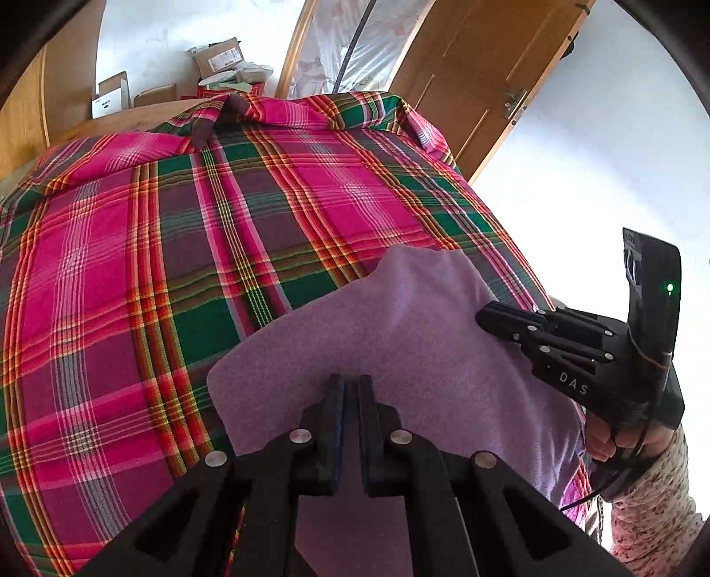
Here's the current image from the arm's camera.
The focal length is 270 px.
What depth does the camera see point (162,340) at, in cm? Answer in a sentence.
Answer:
Seen from the camera, point (162,340) lies at a depth of 13.5 centimetres.
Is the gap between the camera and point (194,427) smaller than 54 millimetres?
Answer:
nope
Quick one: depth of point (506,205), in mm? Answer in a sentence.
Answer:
The range from the camera to point (506,205) is 1227 millimetres.
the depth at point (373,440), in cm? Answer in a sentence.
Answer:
Seen from the camera, point (373,440) lies at a depth of 7.9 centimetres.
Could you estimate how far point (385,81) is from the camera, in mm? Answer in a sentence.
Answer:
Looking through the camera, point (385,81) is about 1398 millimetres away.
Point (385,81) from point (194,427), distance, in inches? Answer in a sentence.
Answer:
Measured point to point, point (385,81) and point (194,427) are 84.3 inches apart.
